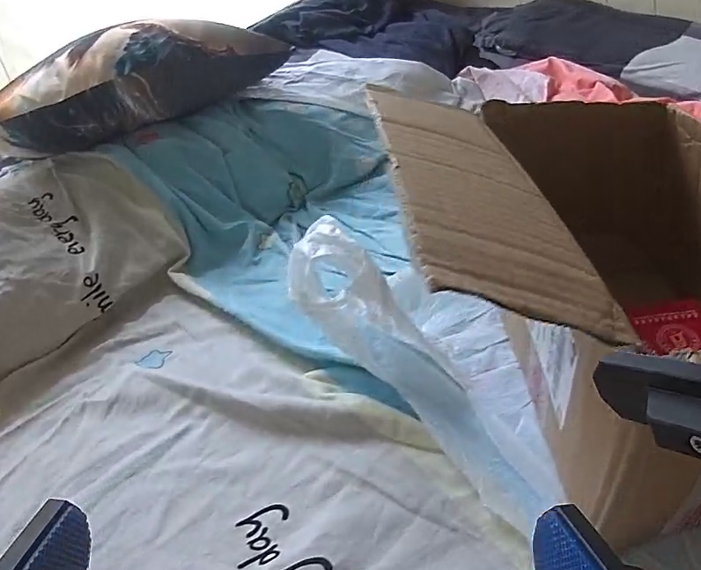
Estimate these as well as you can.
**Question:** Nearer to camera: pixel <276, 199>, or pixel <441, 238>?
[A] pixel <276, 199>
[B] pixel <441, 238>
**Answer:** B

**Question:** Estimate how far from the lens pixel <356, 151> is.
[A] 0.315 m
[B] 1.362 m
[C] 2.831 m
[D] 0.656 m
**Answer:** D

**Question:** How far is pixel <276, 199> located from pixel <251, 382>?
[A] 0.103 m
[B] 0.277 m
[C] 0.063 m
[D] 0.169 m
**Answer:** B

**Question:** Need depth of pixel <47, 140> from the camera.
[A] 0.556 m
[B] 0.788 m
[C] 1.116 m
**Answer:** A

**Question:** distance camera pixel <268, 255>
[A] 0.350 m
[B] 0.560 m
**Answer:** B

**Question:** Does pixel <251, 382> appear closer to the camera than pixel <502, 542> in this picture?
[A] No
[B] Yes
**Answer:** A

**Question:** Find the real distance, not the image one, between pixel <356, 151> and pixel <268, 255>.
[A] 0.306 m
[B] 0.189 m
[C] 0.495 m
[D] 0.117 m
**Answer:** B

